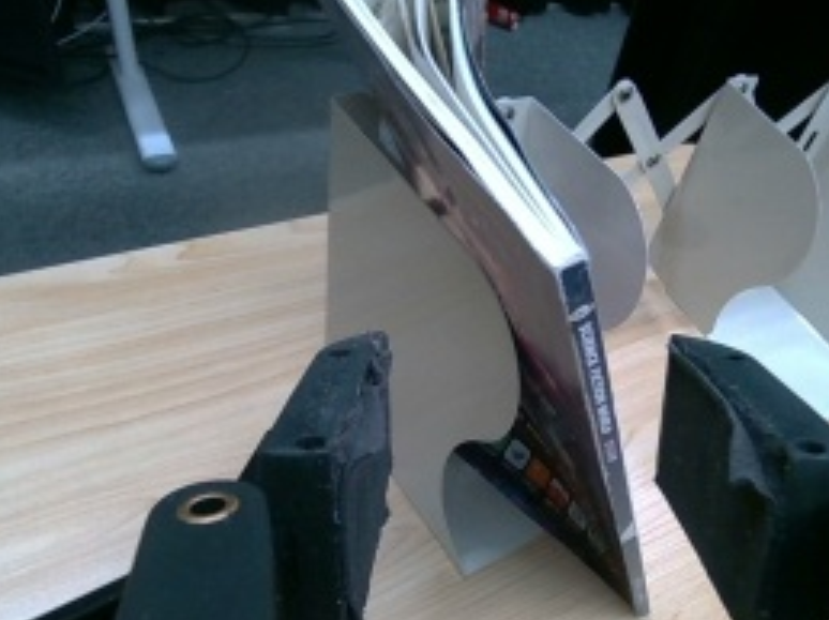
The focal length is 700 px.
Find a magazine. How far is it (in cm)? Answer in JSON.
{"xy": [409, 8], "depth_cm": 18.3}
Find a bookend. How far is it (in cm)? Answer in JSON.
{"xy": [409, 290], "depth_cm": 26.3}
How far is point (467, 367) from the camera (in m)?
0.25
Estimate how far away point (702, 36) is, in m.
1.27
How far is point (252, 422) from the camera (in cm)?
36.5
